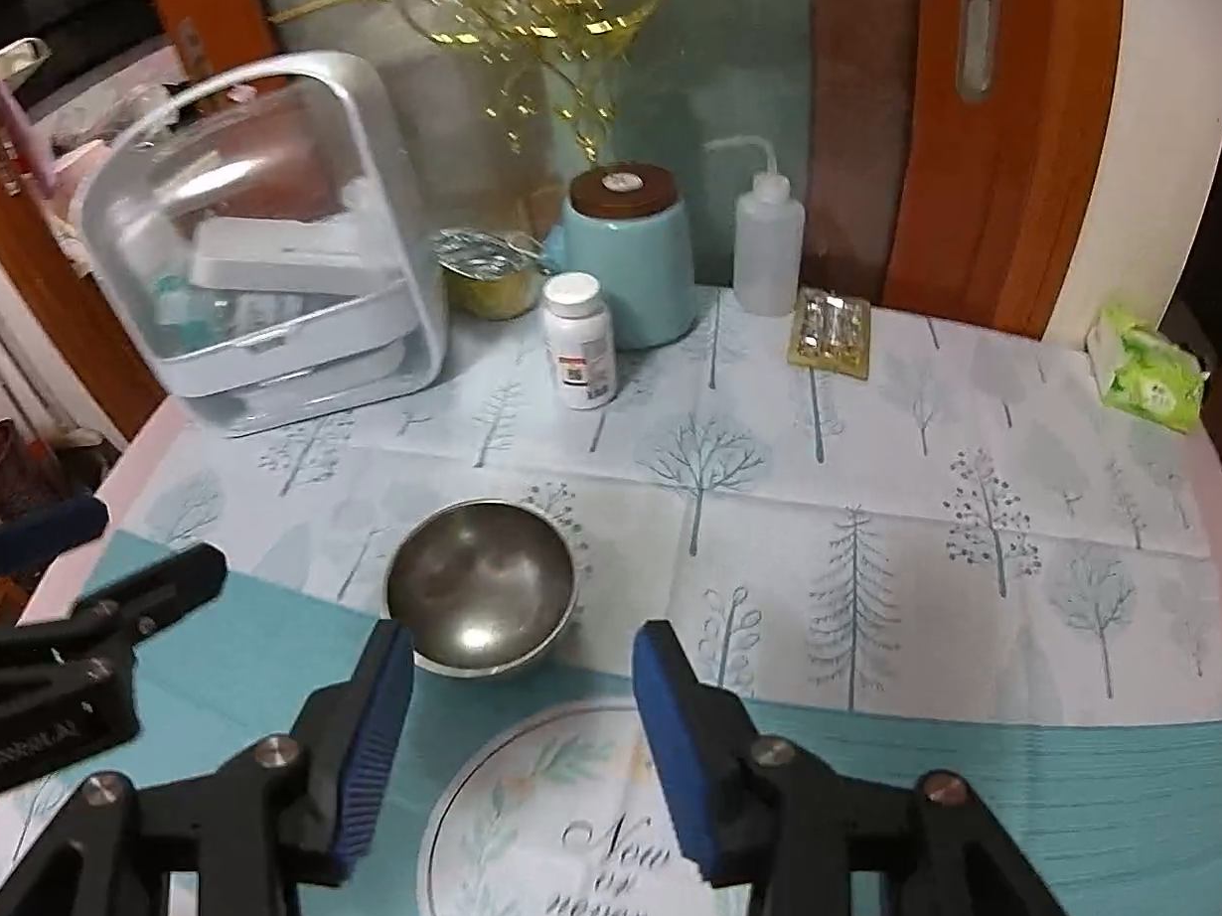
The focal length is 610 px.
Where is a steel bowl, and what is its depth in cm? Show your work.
Pixel: (483, 588)
Endpoints: (385, 607), (575, 571)
Size in the image = √((575 - 385)² + (607 - 571)²) = 193 px
Real size ≈ 10.9 cm
Distance = focal length · real size / size in the image = 610 · 10.9 / 193 = 34.5 cm
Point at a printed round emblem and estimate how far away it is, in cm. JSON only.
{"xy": [580, 875], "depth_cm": 26.9}
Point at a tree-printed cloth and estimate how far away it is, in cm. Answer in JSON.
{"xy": [819, 488], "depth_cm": 39.0}
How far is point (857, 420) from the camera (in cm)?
41.9
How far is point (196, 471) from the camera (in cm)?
51.7
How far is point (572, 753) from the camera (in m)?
0.31
